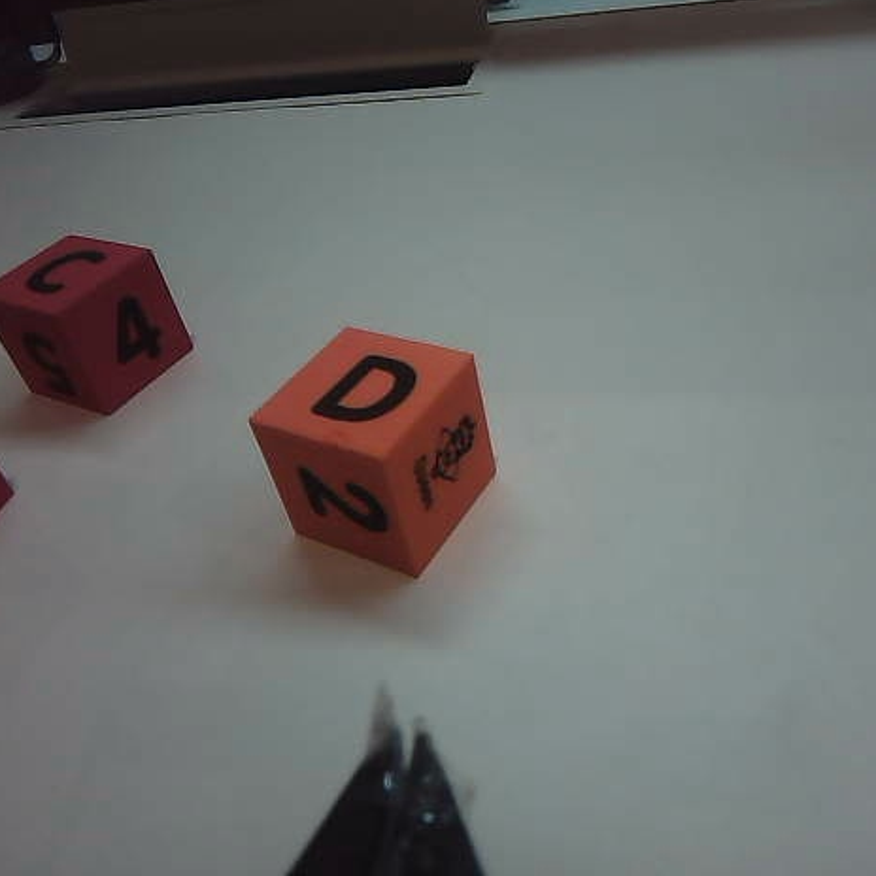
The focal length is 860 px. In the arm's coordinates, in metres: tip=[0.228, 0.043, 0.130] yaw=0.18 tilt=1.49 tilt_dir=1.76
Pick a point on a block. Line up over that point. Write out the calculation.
Block: pixel (374, 437)
Where the gripper would land: below the image
Error right in the image: about -0.033 m
Error up in the image: about 0.135 m
Image right, in the arm's axes = (cos(yaw), sin(yaw)) = (cos(0.18), sin(0.18)) = (0.984, 0.179)
Image up, in the arm's axes = (-sin(yaw), cos(yaw)) = (-0.179, 0.984)
Move = error right * image right + error up * image up = -0.033 * (0.984, 0.179) + 0.135 * (-0.179, 0.984) = (-0.057, 0.127) m
Target = tip + move = (0.228, 0.043) + (-0.057, 0.127) = (0.171, 0.170) m
Length of the move = sqrt((-0.057)^2 + 0.127^2) = 0.139 m
Already lined up (within 0.02 m)? 0.139 >= 0.02, so no
